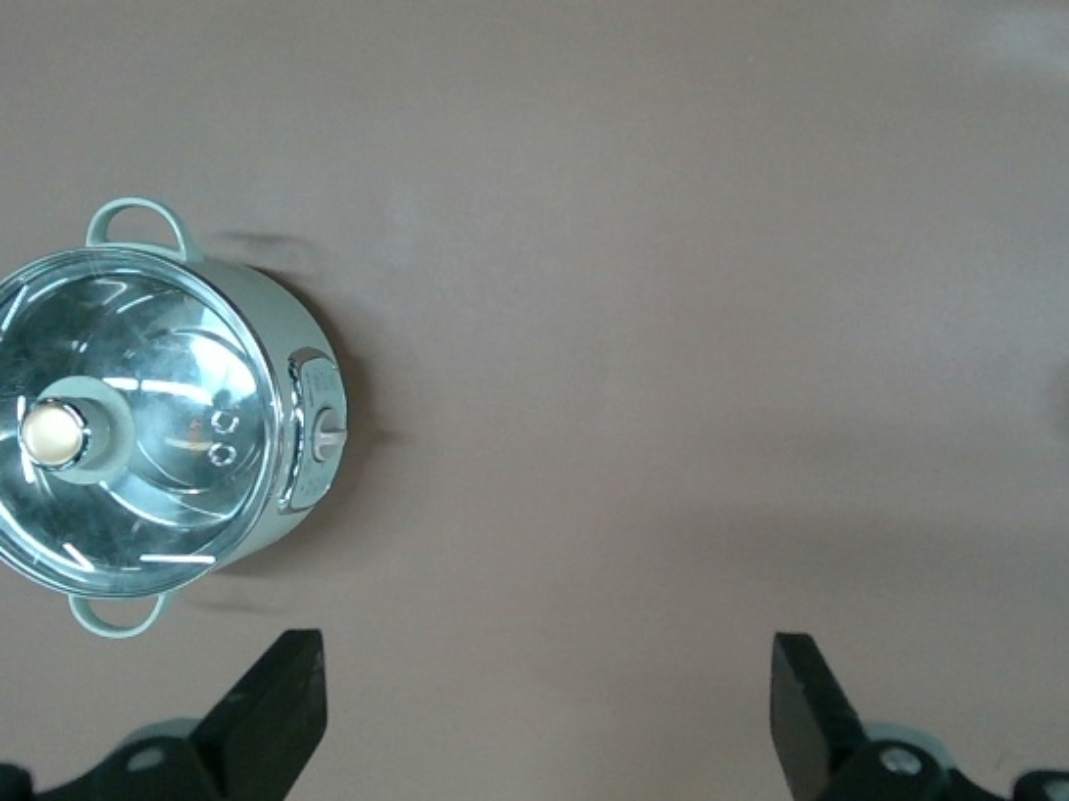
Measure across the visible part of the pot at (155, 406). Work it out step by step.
Actual span ≈ 24.4 cm
Opposite edges: (28, 267), (242, 557)
Span in the image = √((242 − 28)² + (557 − 267)²) = 360 px
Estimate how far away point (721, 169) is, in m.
0.62
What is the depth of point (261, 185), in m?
0.64
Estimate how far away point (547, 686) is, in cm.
65.2
